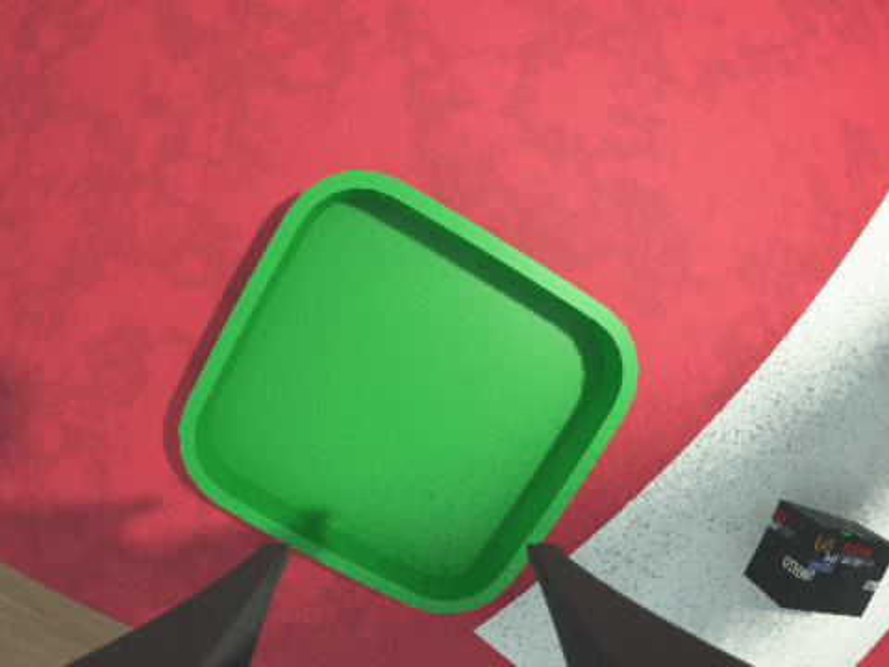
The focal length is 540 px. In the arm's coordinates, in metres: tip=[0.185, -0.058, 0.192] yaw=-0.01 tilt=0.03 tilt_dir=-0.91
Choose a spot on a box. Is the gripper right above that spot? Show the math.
Box: at (819, 562)
Where the gripper would land: (403, 435)
Offset right in the picture ≈ 0.240 m
Offset up in the picture ≈ -0.080 m
Picture right, in the arm's axes = (cos(yaw), sin(yaw)) = (cos(-0.01), sin(-0.01)) = (1.000, -0.010)
Picture up, in the arm's axes = (-sin(yaw), cos(yaw)) = (0.010, 1.000)
Move = offset right × picture right + offset up × picture up = 0.240 × (1.000, -0.010) + (-0.080) × (0.010, 1.000) = (0.239, -0.082) m
Goal = tip + move = (0.185, -0.058) + (0.239, -0.082) = (0.424, -0.140) m
Distance to move = √(0.239² + (-0.082)²) = 0.253 m
Lined up (within 0.02 m)? 0.253 ≥ 0.02, so no
